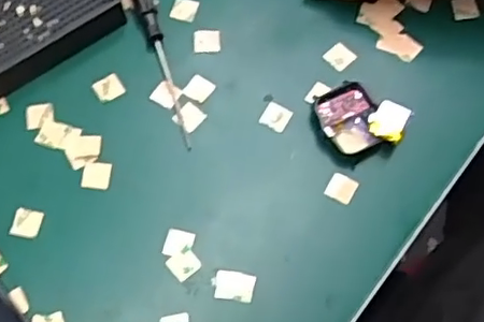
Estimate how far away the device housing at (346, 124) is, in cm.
38.4
